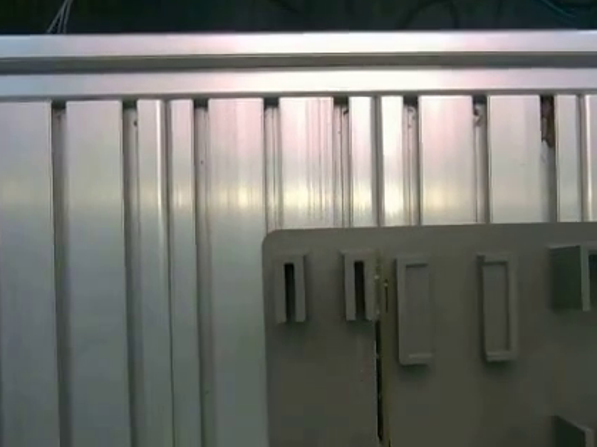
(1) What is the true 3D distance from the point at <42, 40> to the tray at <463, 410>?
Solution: 31.4 centimetres.
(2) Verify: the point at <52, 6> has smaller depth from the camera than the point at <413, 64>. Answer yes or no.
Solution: No.
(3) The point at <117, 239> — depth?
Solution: 32.7 centimetres.
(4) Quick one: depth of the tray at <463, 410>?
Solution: 29.9 centimetres.
